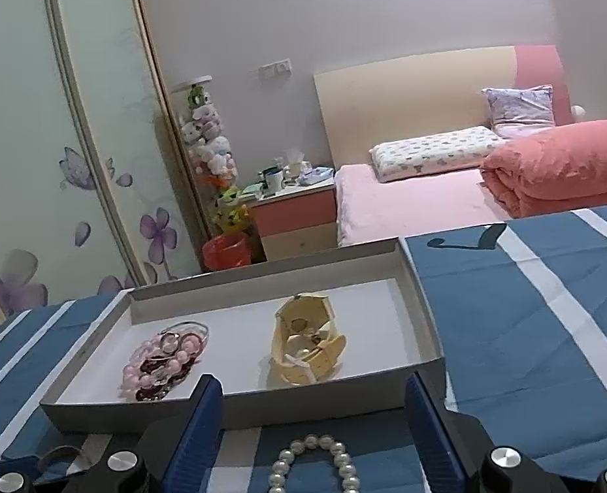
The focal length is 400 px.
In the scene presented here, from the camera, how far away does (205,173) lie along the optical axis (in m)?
2.214

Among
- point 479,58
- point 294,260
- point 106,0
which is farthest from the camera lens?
point 479,58

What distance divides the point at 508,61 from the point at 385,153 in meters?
0.961

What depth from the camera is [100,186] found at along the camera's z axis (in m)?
1.553

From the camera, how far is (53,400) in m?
0.291

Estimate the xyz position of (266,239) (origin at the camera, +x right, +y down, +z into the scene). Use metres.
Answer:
(-0.199, -0.036, 2.156)

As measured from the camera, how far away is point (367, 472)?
0.200 meters

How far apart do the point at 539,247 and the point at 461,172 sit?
57.04 inches

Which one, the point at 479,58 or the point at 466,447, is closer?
the point at 466,447

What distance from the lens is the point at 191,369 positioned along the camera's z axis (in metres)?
0.337

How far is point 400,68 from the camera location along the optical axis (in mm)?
2024

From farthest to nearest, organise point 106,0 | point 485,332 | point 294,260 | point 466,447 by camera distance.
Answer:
point 106,0, point 294,260, point 485,332, point 466,447

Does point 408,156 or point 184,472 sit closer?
point 184,472

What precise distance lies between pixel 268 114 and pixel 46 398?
7.059ft

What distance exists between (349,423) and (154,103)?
7.474ft

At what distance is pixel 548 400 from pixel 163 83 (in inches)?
97.96

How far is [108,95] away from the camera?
166.3 cm

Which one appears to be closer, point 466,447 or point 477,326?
point 466,447

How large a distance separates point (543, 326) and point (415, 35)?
2.180 meters

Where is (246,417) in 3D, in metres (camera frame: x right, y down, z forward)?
(-0.039, 0.113, 0.249)

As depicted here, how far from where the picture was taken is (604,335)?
23.5 centimetres

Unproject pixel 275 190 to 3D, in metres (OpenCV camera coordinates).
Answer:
(-0.148, -0.298, 2.122)

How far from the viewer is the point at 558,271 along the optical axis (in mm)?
331
